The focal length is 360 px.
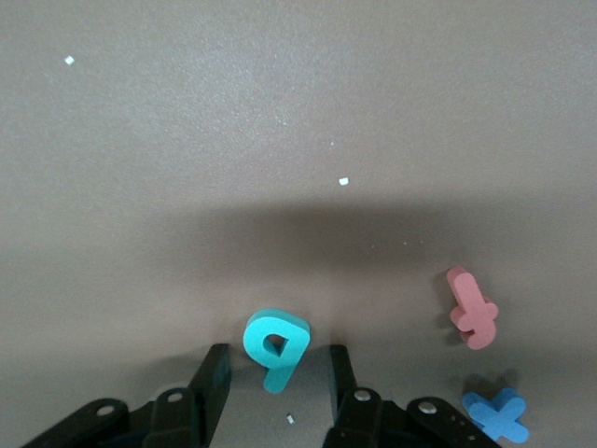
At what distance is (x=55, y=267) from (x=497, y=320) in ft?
0.61

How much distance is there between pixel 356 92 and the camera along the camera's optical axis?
136mm

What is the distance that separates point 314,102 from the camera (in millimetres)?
136

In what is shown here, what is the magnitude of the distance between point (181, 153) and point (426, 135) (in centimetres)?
9.5

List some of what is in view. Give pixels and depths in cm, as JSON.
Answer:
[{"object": "pink-red letter", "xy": [471, 309], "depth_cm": 14.4}]

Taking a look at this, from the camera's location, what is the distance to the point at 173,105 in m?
0.14

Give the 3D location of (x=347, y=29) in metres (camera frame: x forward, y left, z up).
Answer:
(0.132, -0.017, 0.073)

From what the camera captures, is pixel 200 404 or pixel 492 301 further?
pixel 492 301

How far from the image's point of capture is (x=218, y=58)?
5.26 inches

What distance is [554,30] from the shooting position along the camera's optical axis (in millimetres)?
133

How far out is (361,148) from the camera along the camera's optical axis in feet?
0.46

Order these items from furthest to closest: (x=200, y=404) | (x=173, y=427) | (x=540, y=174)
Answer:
(x=540, y=174), (x=200, y=404), (x=173, y=427)

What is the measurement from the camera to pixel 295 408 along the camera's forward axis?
0.521 feet

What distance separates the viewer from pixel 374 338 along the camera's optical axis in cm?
15.3

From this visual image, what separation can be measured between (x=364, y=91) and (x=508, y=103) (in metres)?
0.06

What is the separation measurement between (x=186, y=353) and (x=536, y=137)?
0.17 m

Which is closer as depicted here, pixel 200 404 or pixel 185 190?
pixel 200 404

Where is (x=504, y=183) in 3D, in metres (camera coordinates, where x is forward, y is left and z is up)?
(0.142, -0.080, 0.018)
